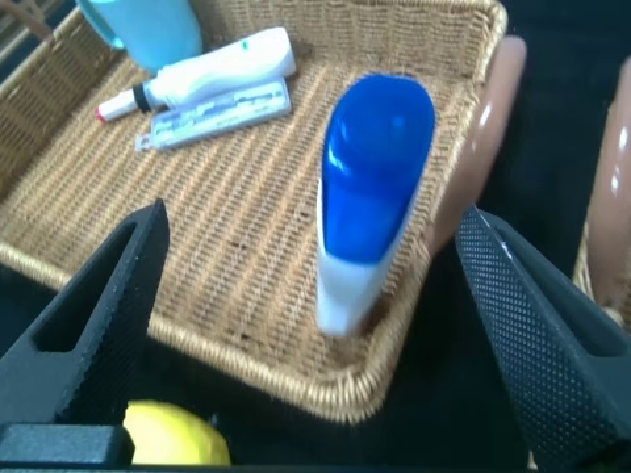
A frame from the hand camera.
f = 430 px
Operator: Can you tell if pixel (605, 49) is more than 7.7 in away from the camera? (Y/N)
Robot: Y
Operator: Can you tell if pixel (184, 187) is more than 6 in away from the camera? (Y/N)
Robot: Y
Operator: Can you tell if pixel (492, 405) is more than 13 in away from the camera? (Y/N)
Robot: N
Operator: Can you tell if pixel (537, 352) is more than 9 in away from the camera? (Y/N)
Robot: N
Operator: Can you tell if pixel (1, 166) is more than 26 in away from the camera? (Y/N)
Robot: N
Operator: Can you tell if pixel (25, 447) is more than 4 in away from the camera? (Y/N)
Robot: N
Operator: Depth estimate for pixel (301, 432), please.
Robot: 9.8 in
